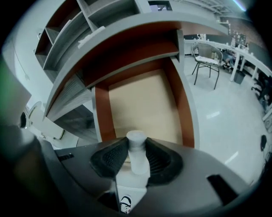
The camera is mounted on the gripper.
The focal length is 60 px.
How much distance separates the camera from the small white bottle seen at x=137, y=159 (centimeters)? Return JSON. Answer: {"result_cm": 9.8}
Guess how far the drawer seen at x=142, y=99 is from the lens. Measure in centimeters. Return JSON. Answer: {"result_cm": 16.0}
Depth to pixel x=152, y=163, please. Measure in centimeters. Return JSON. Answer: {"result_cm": 7.6}
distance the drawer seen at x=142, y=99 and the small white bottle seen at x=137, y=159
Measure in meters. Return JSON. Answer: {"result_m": 0.132}
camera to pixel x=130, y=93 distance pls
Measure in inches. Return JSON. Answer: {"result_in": 6.6}
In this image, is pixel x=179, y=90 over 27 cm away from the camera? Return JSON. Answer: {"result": false}
